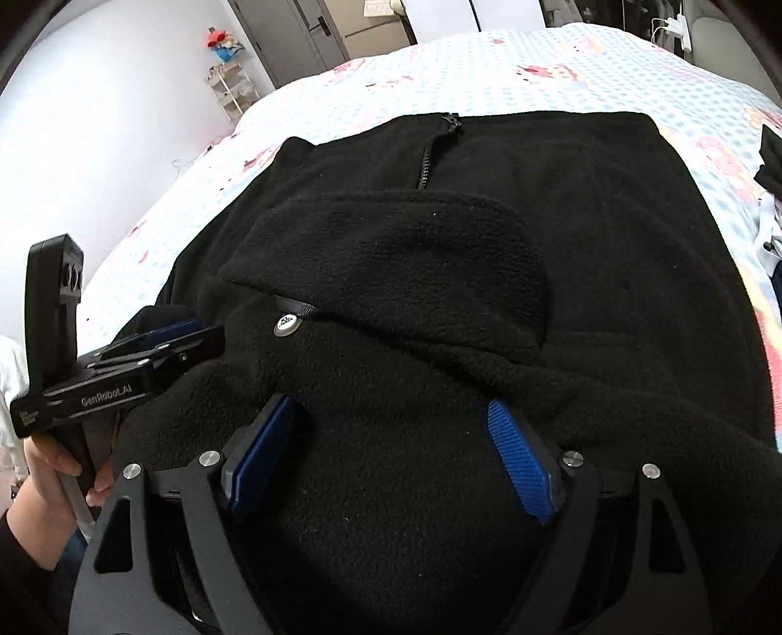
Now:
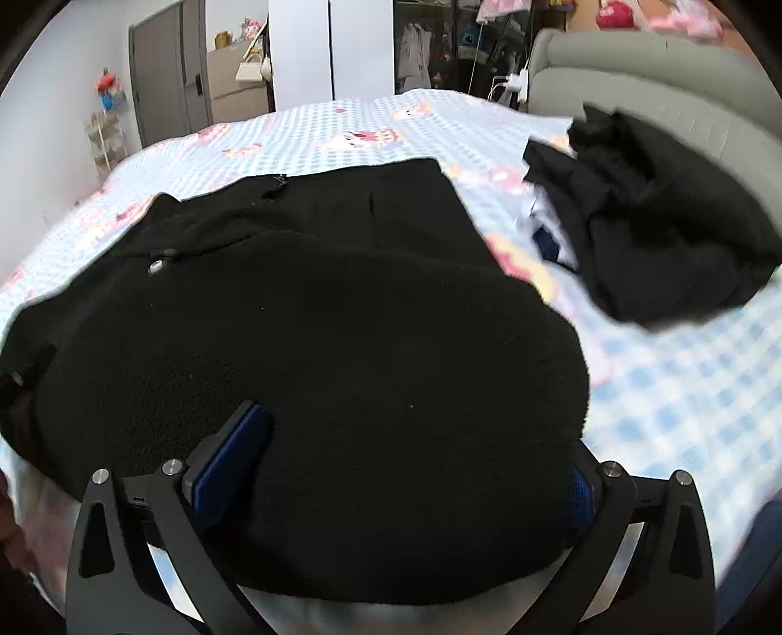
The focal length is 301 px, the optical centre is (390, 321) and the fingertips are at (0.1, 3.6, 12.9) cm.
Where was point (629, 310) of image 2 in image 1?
out of view
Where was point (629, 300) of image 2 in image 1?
out of view
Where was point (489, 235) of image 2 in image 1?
[737, 254]
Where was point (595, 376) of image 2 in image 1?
out of view
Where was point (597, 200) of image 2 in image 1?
out of view
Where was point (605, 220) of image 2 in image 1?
out of view
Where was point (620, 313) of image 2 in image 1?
out of view
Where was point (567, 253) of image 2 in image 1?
out of view
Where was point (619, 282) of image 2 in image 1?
out of view
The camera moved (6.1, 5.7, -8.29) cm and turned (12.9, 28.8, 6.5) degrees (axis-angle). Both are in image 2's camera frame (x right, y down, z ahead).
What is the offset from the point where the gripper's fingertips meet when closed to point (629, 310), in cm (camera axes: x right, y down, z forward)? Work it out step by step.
Match in image 1: out of view, so can't triangulate
Depth by eye ≈ 18.5 cm
Right of the camera ≈ 19.1 cm
Down from the camera ≈ -0.8 cm
From the fingertips = (right, down, depth) - fingertips = (19.1, -0.8, 18.5) - (0.1, 3.6, 12.9) = (19.0, -4.4, 5.6) cm
Between the fingers? no
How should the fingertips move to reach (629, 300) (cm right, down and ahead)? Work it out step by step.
Match in image 1: out of view, so can't triangulate
Depth by eye ≈ 18.3 cm
Right of the camera ≈ 19.0 cm
Down from the camera ≈ -1.7 cm
From the fingertips = (right, down, depth) - fingertips = (19.0, -1.7, 18.3) - (0.1, 3.6, 12.9) = (18.9, -5.3, 5.4) cm
Between the fingers? no
